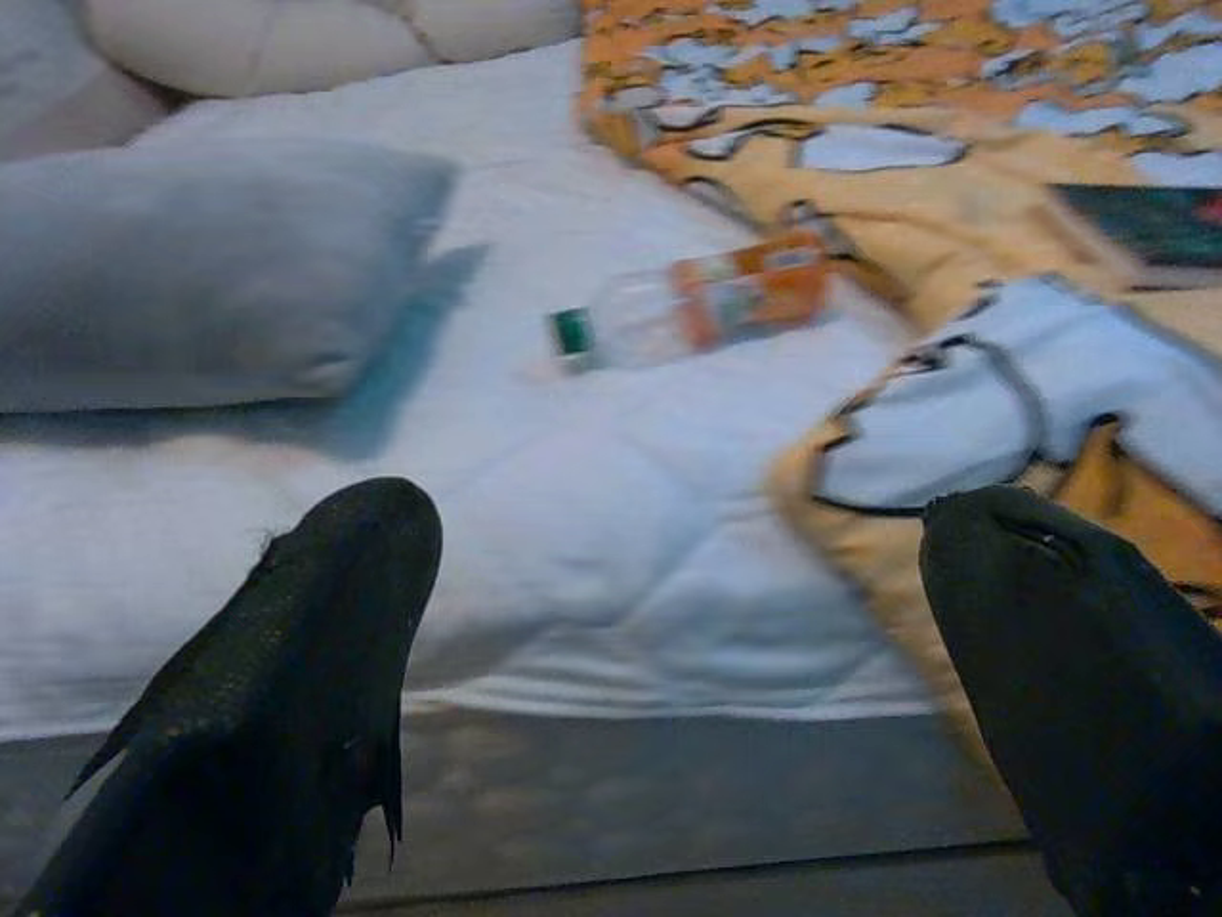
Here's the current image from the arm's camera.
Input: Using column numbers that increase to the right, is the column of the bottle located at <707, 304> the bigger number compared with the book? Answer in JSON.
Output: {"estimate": "no"}
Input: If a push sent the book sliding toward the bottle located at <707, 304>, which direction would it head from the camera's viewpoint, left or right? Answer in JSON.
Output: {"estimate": "left"}
